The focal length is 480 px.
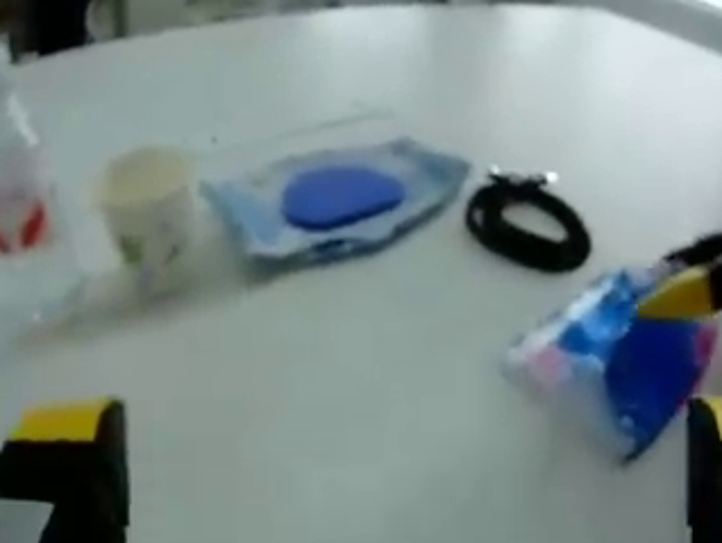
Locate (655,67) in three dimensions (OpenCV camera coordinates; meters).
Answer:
(0.721, -0.483, 0.947)

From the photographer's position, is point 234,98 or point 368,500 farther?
point 234,98

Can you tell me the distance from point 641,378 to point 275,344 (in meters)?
0.220

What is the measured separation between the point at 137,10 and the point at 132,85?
8.052 ft

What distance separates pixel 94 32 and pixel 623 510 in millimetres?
3321

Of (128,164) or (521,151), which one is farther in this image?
(521,151)

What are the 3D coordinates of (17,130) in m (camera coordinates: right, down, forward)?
(-0.190, -0.067, 0.206)

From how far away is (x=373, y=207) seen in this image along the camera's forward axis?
385mm

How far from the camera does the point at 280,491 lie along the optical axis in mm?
215

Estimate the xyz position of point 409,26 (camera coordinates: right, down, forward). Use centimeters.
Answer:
(10.2, -53.8, 96.4)

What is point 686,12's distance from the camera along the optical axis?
5.381 feet

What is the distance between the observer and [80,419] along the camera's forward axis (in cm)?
9.1

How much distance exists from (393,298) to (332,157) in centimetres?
17.5

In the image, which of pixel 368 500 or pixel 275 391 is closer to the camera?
pixel 368 500

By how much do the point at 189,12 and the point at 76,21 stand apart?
0.862m

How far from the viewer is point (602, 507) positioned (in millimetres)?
204

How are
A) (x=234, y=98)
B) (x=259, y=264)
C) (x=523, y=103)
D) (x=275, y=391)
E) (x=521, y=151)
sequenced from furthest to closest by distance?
(x=523, y=103)
(x=234, y=98)
(x=521, y=151)
(x=259, y=264)
(x=275, y=391)

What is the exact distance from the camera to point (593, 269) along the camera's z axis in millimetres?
351

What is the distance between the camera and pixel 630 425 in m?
0.229

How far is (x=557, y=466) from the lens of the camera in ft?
0.741

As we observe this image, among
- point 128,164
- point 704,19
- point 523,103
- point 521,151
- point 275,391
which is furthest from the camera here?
point 704,19

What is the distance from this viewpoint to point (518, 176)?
421mm
